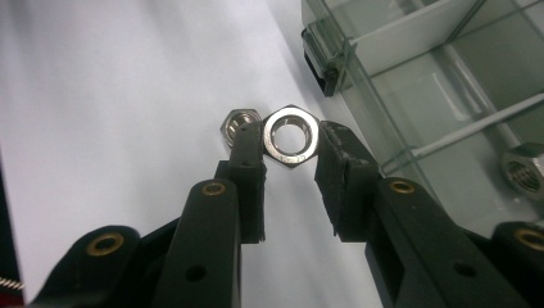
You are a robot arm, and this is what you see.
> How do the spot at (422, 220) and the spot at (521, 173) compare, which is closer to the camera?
the spot at (422, 220)
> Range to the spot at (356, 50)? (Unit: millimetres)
roughly 114 mm
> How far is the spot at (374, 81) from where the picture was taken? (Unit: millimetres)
roughly 146 mm
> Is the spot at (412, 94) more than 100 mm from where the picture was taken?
yep
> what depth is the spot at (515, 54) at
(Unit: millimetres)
roughly 116 mm
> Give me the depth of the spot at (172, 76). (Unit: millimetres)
roughly 162 mm
